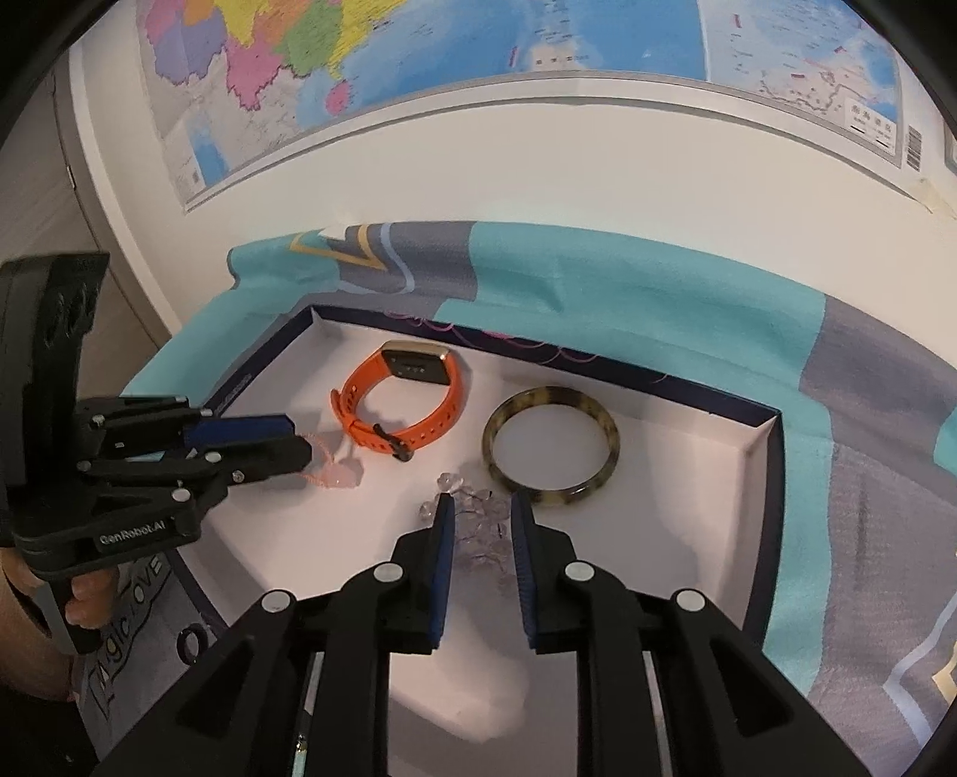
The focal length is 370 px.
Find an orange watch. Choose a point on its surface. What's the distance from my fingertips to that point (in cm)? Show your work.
Where the fingertips would meet: pixel (483, 514), depth ≈ 12.9 cm
Orange watch: pixel (426, 363), depth ≈ 19.2 cm
Ahead = object depth - fingertip depth = 19.2 - 12.9 = 6.3 cm
Right of the fingertips ≈ -2.9 cm
Down from the fingertips ≈ -6.3 cm
Straight-line distance = √(ahead² + right² + down²) = √(6.3² + (-2.9)² + (-6.3)²) = 9.4 cm
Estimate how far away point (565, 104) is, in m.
0.161
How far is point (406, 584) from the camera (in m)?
0.073
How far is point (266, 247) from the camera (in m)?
0.379
